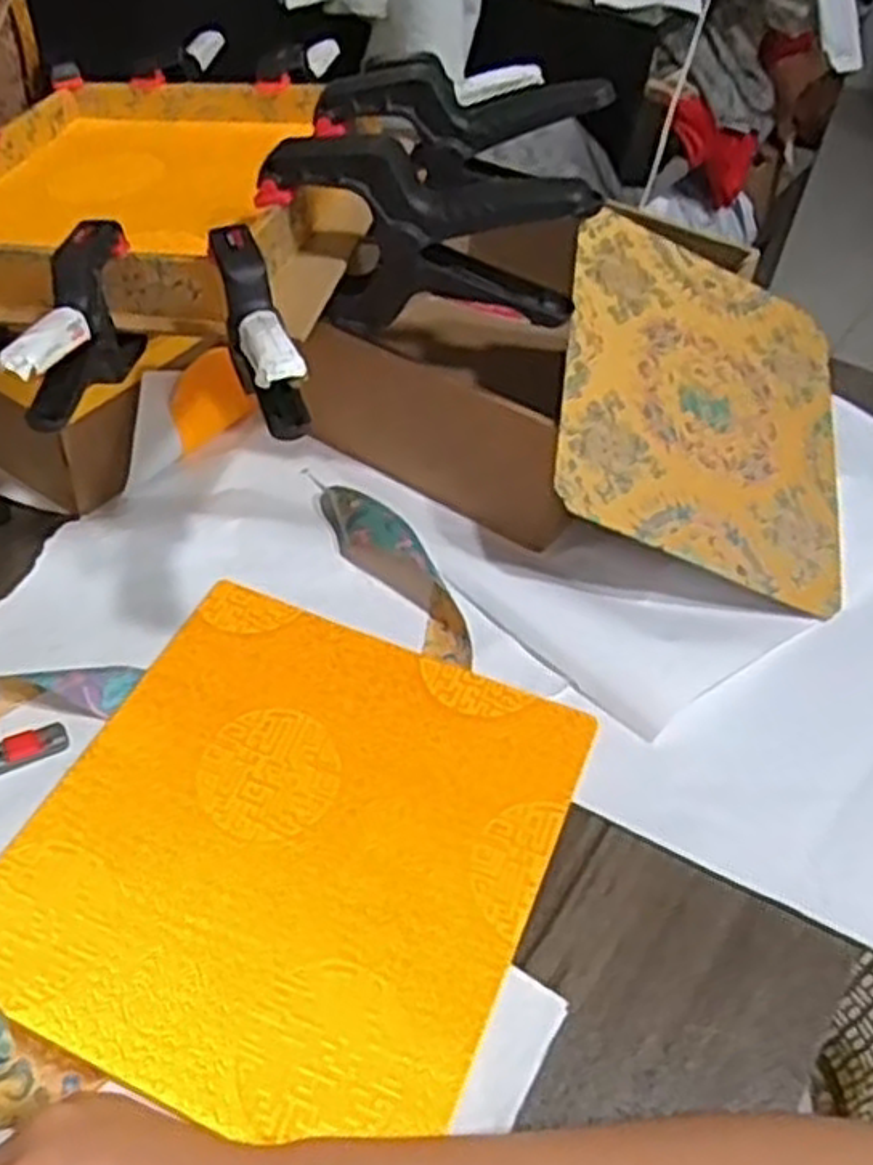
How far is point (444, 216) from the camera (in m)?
0.495
